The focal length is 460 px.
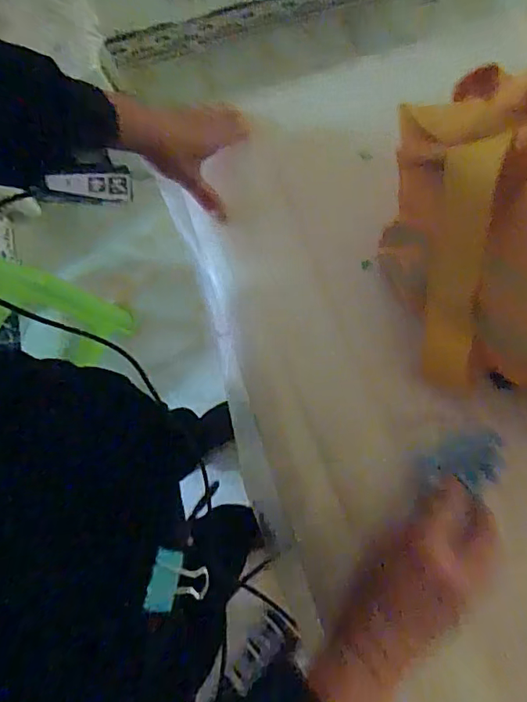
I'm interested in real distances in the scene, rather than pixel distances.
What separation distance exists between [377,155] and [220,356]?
269mm

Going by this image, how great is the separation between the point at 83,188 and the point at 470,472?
1.263 ft

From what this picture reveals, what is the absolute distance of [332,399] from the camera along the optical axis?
0.44 m

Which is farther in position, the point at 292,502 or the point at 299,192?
the point at 299,192

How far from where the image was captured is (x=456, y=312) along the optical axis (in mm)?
368

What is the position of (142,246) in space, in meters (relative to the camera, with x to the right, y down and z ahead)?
(-0.106, -0.096, 0.437)

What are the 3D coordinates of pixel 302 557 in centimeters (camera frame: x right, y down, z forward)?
(3.4, 15.4, 38.8)

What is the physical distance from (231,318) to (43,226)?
177mm

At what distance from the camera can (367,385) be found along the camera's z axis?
43.6 cm

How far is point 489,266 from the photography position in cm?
32.2

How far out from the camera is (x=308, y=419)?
444 millimetres

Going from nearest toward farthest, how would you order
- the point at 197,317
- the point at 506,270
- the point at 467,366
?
the point at 506,270, the point at 467,366, the point at 197,317

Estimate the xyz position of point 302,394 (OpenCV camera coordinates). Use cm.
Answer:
(3.9, 3.9, 45.4)

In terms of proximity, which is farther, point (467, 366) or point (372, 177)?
point (372, 177)

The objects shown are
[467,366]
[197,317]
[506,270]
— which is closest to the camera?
[506,270]

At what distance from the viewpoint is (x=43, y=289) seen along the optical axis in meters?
0.45

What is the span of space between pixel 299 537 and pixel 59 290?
0.961 feet

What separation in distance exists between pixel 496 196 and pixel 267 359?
26.8cm

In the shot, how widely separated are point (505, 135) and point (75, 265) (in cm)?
36.4

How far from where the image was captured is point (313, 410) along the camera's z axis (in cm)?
44.5

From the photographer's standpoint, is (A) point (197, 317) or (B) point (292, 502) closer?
(B) point (292, 502)

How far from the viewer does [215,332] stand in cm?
47.5

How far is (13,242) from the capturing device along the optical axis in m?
0.41
